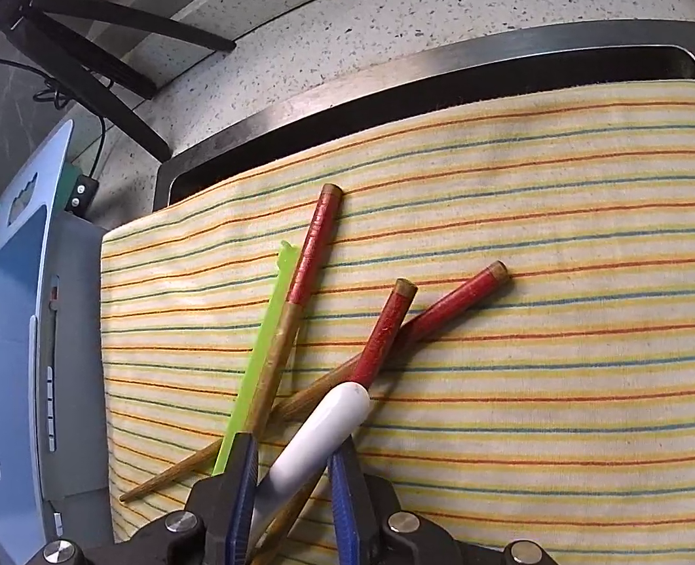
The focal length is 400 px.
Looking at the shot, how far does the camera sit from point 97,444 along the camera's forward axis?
7.79 inches

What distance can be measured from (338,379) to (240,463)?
0.152 feet

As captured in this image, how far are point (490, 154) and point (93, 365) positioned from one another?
0.236 m

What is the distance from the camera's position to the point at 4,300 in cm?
27.4

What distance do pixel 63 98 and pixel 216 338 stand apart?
9.63 inches

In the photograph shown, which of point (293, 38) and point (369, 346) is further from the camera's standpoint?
point (293, 38)

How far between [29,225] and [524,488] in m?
0.319

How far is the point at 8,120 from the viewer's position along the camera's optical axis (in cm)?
29.9

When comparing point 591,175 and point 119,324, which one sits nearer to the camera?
point 591,175

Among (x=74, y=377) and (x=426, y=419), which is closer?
(x=426, y=419)

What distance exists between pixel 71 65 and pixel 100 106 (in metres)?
0.038

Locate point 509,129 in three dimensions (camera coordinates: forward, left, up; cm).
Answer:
(12.3, -5.6, 5.3)

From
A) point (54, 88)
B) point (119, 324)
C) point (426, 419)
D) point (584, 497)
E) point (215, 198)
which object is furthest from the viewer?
point (54, 88)

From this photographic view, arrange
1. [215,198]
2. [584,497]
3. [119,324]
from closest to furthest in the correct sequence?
[584,497] → [215,198] → [119,324]

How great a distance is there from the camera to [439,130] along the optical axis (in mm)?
135

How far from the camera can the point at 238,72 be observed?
0.261 meters

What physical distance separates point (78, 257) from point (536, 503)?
10.28 inches

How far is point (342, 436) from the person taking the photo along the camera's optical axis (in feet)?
0.352

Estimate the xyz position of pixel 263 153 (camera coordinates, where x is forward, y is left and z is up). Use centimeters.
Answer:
(22.7, 4.7, 7.7)

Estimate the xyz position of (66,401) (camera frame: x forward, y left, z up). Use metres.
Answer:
(0.184, 0.160, -0.064)

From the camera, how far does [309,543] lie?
12.7cm

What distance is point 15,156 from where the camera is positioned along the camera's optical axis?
0.363m

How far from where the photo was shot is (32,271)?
0.954 ft
